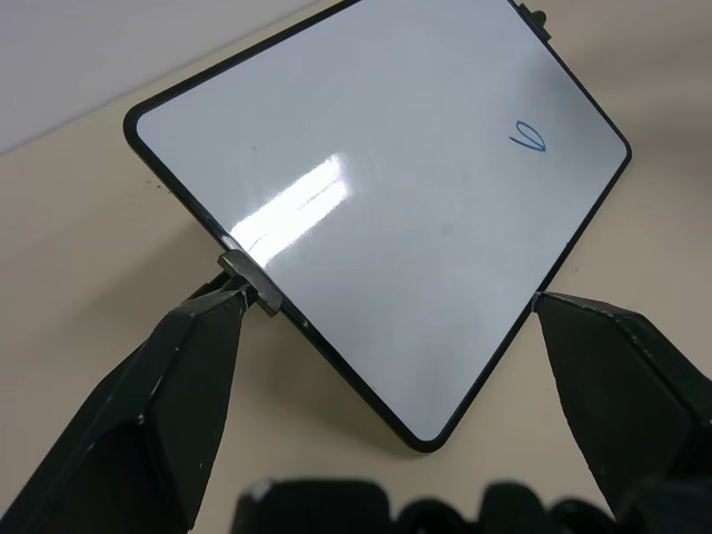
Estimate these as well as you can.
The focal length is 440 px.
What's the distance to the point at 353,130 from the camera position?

19.1 centimeters

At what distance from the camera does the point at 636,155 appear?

30.2 centimeters

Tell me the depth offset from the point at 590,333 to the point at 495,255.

13.3 centimeters

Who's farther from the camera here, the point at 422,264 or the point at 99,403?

The point at 422,264

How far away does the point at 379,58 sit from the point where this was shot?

20.7 centimeters

